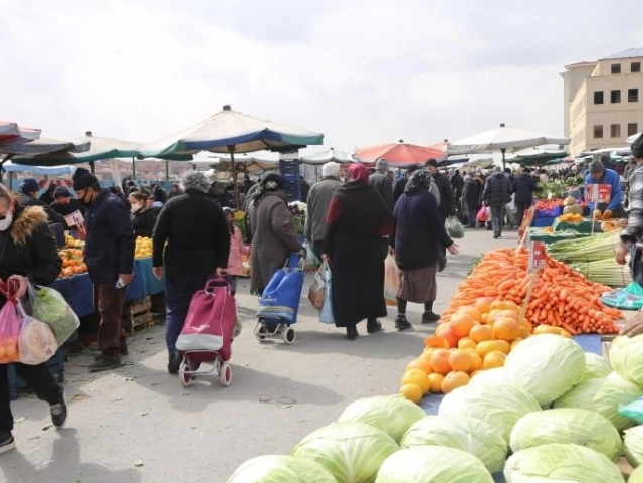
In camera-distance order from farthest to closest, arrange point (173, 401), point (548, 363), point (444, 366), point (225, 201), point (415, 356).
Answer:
point (225, 201) > point (415, 356) > point (173, 401) > point (444, 366) > point (548, 363)

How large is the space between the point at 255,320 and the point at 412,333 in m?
2.22

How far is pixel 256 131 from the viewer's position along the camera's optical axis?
10388mm

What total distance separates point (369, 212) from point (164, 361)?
273 cm

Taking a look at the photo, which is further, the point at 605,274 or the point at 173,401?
the point at 605,274

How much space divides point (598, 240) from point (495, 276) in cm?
249

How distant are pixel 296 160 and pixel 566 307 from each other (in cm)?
1596

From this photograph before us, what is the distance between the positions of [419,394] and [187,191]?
3.70m

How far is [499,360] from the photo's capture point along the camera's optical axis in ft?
10.6

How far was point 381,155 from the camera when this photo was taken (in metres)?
18.2

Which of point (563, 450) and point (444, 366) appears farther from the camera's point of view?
point (444, 366)

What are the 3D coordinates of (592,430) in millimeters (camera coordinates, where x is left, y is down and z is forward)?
(-805, 560, 1850)

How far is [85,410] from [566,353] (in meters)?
4.18

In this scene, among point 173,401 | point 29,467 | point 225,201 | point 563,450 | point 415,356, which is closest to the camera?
point 563,450

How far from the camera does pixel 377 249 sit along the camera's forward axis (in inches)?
281

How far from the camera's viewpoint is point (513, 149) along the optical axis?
67.9ft

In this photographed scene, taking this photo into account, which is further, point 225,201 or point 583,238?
point 225,201

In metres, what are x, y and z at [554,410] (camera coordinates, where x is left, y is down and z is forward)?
(-0.74, 0.54, 1.98)

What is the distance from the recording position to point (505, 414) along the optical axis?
2.09 meters

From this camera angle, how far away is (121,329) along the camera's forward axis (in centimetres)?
709

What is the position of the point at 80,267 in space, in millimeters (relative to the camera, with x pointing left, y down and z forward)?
(2762, 294, 7211)

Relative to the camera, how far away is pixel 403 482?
5.21 feet

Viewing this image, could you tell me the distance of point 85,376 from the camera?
6191mm
